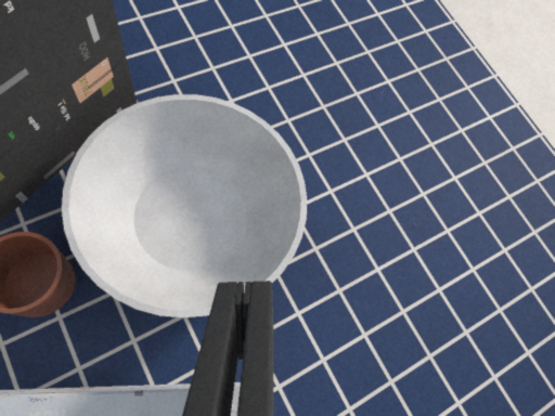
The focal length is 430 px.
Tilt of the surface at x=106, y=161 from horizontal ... 58 degrees
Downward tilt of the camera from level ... 67 degrees
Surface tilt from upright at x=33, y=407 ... 90 degrees
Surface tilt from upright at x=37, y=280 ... 90 degrees
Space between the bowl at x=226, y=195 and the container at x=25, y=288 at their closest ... 8 mm
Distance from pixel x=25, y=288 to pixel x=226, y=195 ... 108 mm
